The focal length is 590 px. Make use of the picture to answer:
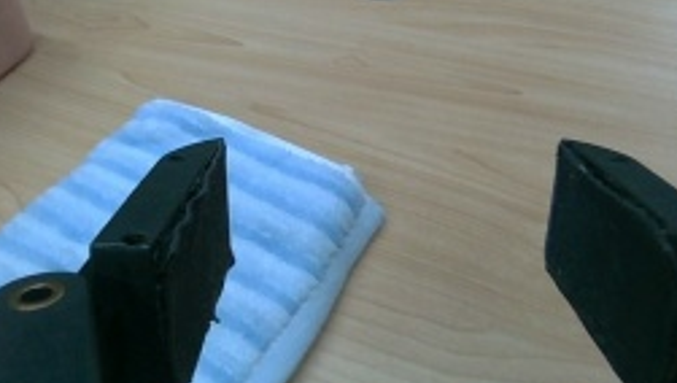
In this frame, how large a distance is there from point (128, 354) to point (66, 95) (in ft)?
1.029

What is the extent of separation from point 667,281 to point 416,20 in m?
0.336

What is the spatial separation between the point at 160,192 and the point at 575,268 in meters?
0.064

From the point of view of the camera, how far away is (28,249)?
0.244 meters

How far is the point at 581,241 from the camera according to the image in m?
0.091

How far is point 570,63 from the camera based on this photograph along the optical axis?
34.5cm

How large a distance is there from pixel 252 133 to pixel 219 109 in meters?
0.060

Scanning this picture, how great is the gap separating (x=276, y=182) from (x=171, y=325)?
19.1cm

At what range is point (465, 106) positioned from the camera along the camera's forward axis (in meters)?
0.323

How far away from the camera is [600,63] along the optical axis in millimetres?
344

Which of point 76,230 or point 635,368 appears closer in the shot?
point 635,368

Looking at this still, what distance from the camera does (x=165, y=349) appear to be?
72mm

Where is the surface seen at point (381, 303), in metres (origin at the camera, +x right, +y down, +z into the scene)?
(0.018, 0.046, 0.246)

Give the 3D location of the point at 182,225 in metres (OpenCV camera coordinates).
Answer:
(-0.020, 0.004, 0.076)

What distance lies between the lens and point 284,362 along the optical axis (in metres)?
0.218

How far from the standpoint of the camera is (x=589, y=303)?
89 mm

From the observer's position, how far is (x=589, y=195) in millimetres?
88

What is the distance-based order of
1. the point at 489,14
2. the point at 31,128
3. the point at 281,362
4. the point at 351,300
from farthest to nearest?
the point at 489,14, the point at 31,128, the point at 351,300, the point at 281,362

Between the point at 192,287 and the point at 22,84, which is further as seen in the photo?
the point at 22,84

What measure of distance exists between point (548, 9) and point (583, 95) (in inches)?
3.52

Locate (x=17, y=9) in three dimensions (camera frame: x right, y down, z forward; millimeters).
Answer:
(-197, -112, 350)

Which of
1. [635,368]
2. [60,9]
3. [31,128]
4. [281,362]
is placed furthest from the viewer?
[60,9]

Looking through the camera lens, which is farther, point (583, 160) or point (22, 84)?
point (22, 84)
